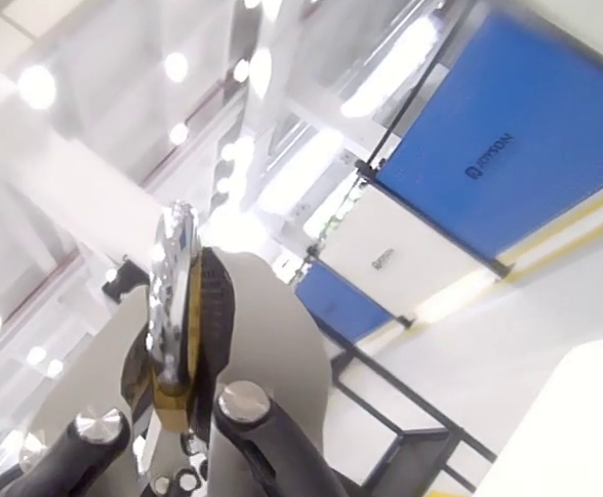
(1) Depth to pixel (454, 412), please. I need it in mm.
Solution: ~2620 millimetres.
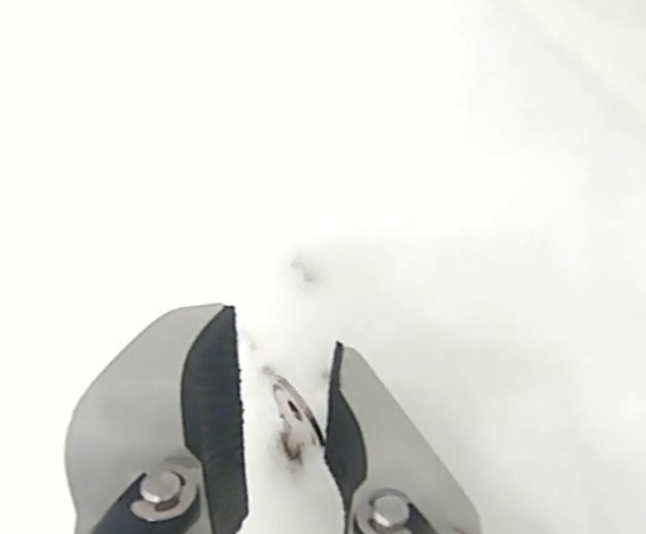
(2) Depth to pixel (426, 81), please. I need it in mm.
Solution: ~157 millimetres.
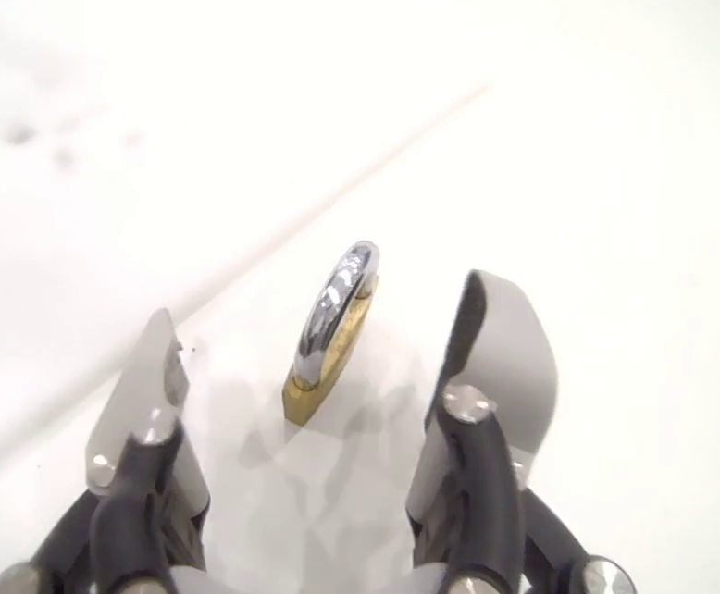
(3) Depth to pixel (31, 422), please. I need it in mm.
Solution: ~131 millimetres.
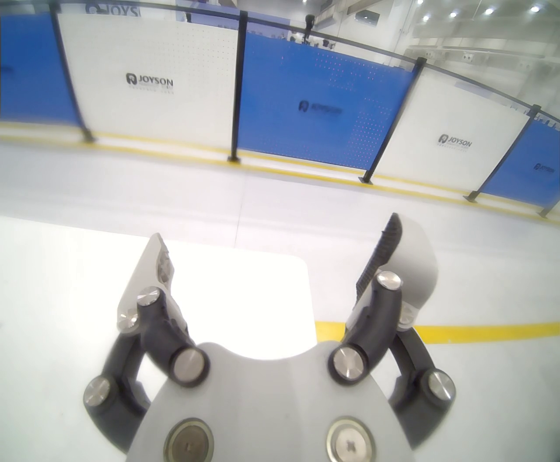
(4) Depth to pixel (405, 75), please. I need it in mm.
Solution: ~1688 millimetres.
